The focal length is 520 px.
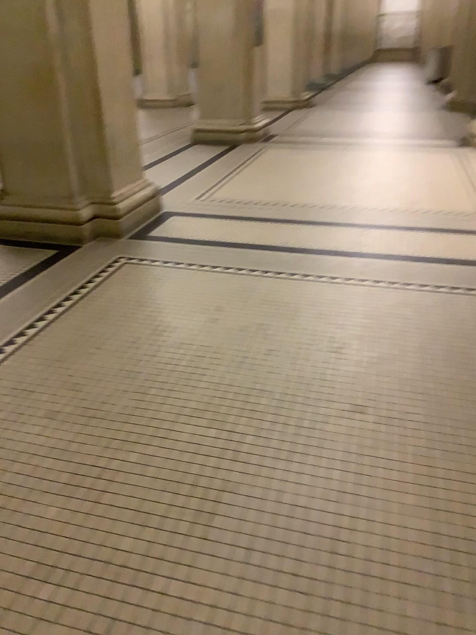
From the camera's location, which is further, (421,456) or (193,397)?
(193,397)

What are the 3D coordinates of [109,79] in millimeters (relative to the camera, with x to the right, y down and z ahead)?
(-821, -1483, 3367)

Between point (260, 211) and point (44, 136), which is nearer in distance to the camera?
point (44, 136)

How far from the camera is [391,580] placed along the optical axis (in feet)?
4.23

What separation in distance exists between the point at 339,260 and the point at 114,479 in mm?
2015

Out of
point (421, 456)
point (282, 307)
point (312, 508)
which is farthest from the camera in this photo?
point (282, 307)

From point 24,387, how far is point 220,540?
3.54ft

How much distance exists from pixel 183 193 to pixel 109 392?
2815 millimetres

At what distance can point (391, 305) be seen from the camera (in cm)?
262

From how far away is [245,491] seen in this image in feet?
5.12

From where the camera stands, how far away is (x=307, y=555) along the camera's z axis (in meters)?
1.36

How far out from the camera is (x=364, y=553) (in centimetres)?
136

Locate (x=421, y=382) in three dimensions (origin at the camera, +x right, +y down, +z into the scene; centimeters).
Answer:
(71, 28, 202)

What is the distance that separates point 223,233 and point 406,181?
200 cm

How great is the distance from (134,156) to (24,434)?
2404mm

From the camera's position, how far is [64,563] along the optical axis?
136 centimetres

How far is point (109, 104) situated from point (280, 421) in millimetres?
2549

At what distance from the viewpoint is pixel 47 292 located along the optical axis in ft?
9.43

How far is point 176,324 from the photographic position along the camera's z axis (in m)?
2.50

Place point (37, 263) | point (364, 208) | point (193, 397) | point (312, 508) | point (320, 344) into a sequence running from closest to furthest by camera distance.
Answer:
point (312, 508) → point (193, 397) → point (320, 344) → point (37, 263) → point (364, 208)

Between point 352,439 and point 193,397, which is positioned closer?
point 352,439

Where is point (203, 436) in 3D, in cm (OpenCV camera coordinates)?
(-11, 43, 179)

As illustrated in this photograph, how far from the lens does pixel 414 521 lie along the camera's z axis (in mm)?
1445
